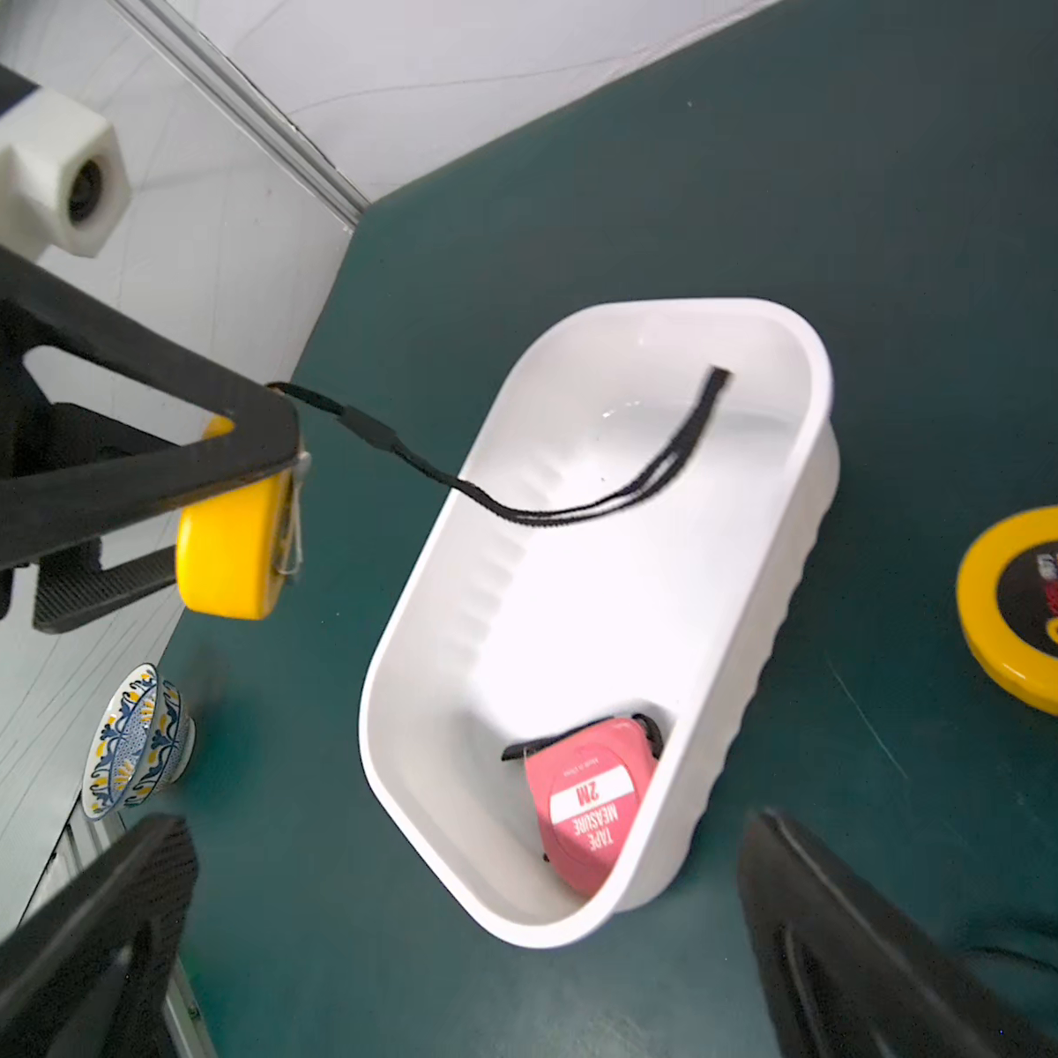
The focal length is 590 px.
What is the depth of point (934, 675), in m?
0.209
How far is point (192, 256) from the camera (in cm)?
66.4
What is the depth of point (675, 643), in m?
0.275
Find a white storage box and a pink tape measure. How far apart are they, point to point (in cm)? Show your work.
White storage box: pixel (547, 629), depth ~ 32.4 cm
Pink tape measure: pixel (588, 765), depth ~ 25.7 cm
Offset in the image plane ~ 4.3 cm
Depth offset = 32.4 - 25.7 = 6.7 cm
Distance = sqrt(offset in the image plane**2 + depth offset**2) = sqrt(4.3**2 + 6.7**2) = 8.0 cm
